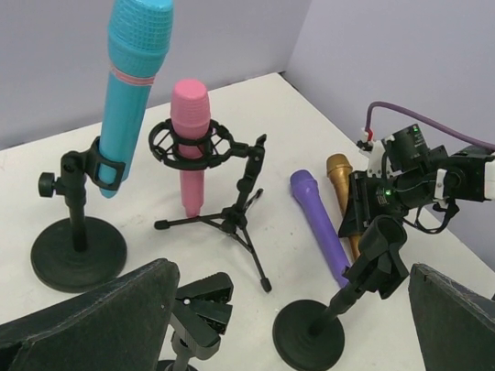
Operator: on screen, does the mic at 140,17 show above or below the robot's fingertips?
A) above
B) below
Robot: A
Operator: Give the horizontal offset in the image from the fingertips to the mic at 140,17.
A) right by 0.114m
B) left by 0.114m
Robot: B
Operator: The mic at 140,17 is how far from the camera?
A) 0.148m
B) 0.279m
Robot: B
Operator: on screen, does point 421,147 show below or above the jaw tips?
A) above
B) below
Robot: A
